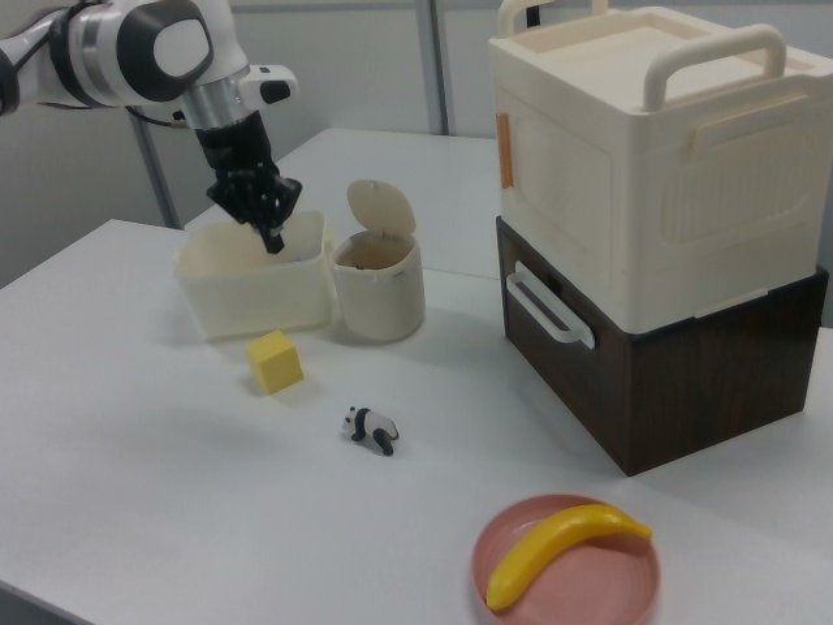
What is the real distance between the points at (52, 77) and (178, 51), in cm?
13.1
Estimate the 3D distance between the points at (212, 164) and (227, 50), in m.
0.131
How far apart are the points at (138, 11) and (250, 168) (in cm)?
22.2
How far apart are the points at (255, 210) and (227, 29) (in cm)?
20.9
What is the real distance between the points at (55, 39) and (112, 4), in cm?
6.7
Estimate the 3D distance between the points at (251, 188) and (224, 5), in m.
0.199
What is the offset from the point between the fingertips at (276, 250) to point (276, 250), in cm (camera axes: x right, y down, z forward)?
0.2, 0.1, -1.0
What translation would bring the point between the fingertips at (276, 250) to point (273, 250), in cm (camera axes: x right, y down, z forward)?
-0.1, 0.1, -1.4
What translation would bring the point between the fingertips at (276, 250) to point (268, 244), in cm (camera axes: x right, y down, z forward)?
-0.7, -0.7, -1.7
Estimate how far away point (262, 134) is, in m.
0.890
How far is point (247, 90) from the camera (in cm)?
84.5
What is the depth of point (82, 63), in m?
0.741
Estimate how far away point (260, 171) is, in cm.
90.2
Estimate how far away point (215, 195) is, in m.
0.956
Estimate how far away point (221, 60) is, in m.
0.821
